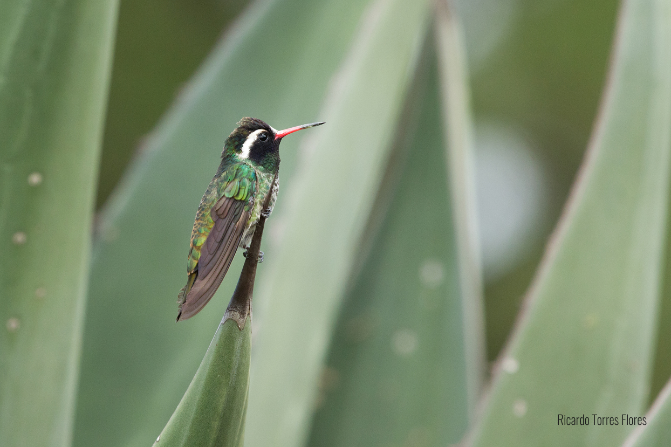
| distance from camera to the hummingbird (cm) | 31.5 |
